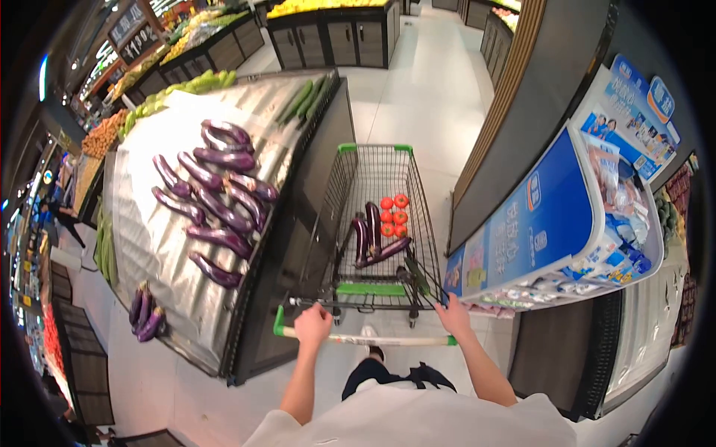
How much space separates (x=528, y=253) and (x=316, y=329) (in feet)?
2.032

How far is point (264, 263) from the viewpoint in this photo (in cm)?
78.5

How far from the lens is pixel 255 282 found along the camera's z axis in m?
0.745

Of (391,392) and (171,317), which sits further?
(171,317)

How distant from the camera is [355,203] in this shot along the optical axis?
49.19 inches

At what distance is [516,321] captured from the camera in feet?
3.959

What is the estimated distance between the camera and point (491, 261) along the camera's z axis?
29.59 inches

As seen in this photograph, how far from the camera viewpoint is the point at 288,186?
0.834 m

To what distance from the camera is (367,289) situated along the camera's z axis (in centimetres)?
85.2

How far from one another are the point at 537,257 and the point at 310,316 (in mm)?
635

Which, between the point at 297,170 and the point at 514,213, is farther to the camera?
the point at 297,170

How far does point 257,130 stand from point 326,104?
1.218ft

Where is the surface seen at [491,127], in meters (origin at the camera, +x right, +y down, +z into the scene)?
(0.640, -0.467, 0.856)

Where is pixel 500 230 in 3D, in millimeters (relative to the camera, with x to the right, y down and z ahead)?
(539, 12, 725)

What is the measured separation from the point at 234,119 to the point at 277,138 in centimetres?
22.5

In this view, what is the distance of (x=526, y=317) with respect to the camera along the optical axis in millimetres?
1151

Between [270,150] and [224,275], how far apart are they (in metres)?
0.519

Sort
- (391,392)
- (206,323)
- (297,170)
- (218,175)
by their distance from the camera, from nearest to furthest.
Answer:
(391,392) → (206,323) → (218,175) → (297,170)

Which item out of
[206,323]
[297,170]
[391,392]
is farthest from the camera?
[297,170]

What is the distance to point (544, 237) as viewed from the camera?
43.1cm

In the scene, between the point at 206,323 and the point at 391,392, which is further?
the point at 206,323

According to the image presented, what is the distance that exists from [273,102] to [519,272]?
1.176 metres

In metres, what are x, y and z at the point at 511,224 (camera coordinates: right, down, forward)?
(0.524, -0.009, 0.635)
